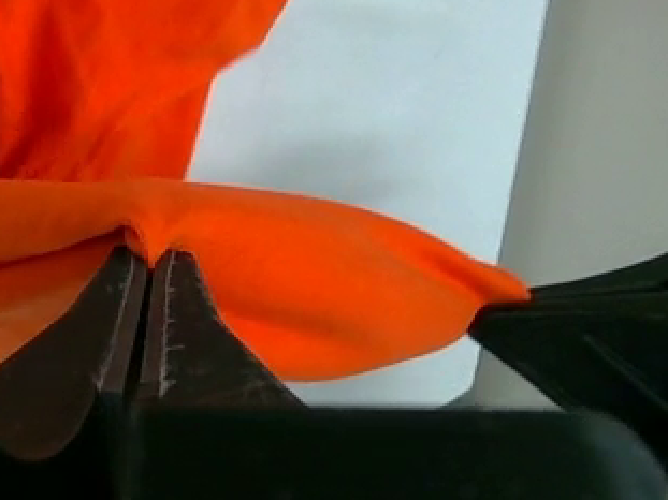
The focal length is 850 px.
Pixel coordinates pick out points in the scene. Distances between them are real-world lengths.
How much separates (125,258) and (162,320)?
0.031 meters

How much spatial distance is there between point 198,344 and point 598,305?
0.820ft

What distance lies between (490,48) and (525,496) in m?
0.634

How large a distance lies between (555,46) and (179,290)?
0.671 metres

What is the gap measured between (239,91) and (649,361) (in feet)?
0.666

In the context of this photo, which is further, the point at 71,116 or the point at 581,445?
the point at 71,116

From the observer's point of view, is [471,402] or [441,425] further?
[471,402]

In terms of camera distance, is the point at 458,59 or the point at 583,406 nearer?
the point at 583,406

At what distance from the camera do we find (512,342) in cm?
32.4

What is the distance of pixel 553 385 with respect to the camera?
332 millimetres

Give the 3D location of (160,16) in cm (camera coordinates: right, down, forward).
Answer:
(-7.0, -9.6, 33.2)

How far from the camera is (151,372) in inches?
3.51

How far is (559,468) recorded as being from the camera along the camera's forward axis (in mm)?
36

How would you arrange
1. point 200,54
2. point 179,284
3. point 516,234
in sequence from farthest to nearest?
point 516,234, point 200,54, point 179,284

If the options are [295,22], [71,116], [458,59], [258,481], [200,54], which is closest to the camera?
[258,481]

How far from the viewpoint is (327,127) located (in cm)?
47.1

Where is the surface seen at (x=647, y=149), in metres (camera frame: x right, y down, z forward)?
(0.246, -0.083, 0.718)

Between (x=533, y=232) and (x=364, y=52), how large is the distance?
13.74 inches

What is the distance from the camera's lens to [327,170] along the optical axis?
0.484m

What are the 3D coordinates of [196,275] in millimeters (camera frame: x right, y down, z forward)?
(-21, 4, 126)

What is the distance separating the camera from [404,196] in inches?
22.97

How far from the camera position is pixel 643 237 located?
28.95 inches

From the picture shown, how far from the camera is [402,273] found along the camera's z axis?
0.270 m
